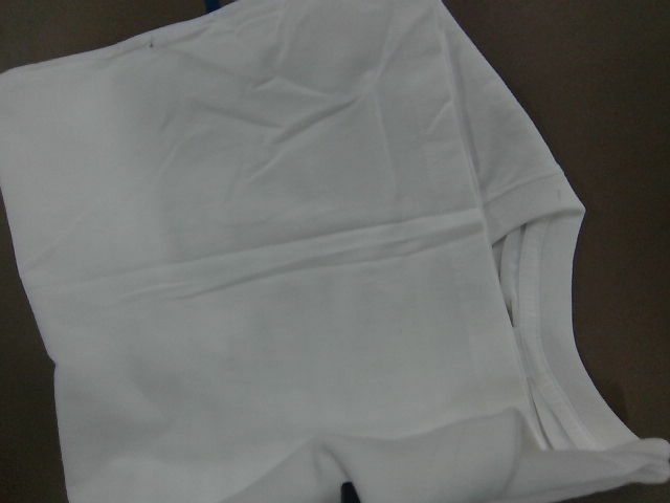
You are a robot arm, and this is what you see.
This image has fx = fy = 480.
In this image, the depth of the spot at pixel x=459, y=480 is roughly 18.7 centimetres.
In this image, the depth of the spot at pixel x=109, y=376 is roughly 33.4 centimetres.
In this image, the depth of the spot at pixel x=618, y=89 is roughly 25.4 centimetres.
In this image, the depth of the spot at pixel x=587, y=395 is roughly 26.1 centimetres.
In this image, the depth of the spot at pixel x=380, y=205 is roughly 28.5 centimetres.
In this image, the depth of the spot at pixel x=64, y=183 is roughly 33.4 centimetres.
